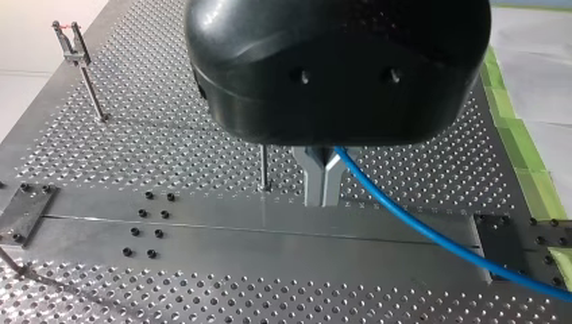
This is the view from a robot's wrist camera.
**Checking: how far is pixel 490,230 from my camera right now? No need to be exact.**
545 mm

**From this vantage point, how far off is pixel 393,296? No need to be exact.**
484 mm

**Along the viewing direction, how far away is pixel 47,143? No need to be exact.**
637 mm

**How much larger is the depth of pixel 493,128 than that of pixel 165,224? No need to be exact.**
146 mm

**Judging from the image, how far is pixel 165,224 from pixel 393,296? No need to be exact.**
302 mm

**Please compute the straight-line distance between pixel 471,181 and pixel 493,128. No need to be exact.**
138 mm

